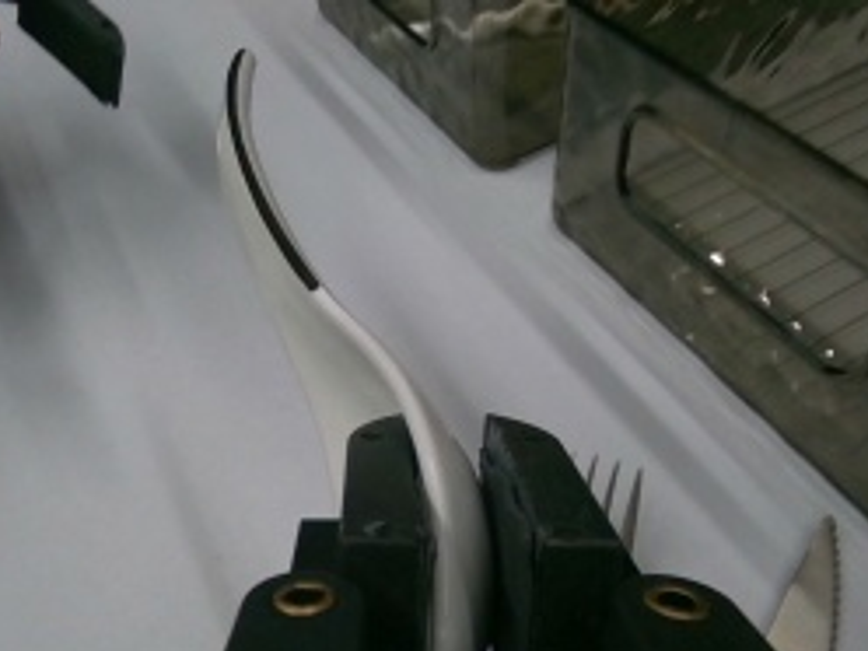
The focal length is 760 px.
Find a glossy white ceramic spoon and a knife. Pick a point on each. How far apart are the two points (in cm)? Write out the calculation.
Glossy white ceramic spoon: at (351, 376), depth: about 10.0 cm
Knife: at (806, 621), depth: about 17.1 cm
Difference across the image: about 11.3 cm
Depth difference = 17.1 - 10.0 = 7.1 cm
Straight-line distance = sqrt(difference across the image^2 + depth difference^2) = sqrt(11.3^2 + 7.1^2) = 13.3 cm
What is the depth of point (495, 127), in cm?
26.2
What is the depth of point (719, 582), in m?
0.181
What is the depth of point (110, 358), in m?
0.249
